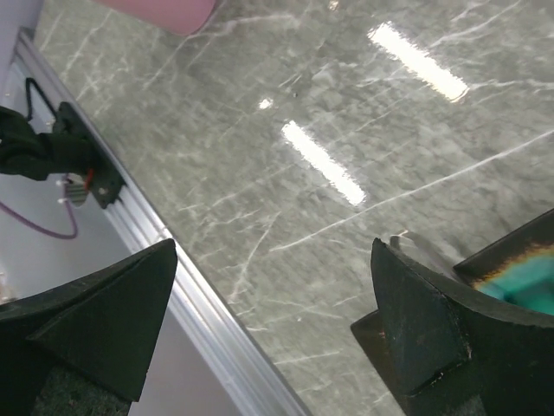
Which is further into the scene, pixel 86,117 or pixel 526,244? pixel 86,117
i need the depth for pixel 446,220 11.6 inches
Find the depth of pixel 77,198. 23.0 inches
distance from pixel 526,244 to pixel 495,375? 9.3 inches
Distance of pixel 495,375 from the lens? 2.4 inches
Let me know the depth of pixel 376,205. 12.8 inches
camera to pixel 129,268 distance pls 4.2 inches
